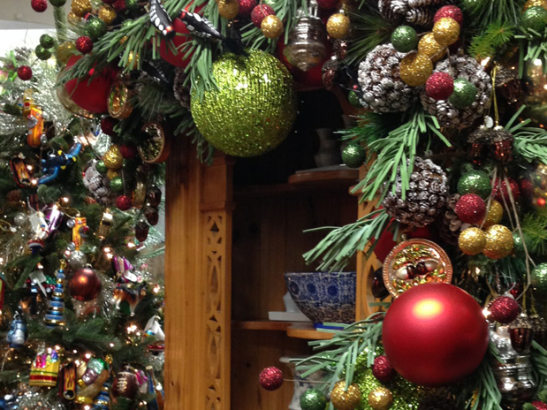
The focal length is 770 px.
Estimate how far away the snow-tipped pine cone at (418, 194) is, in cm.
98.2
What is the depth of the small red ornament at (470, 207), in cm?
91.9
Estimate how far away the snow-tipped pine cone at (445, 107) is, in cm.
97.6
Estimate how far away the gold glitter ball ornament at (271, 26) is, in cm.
119.2
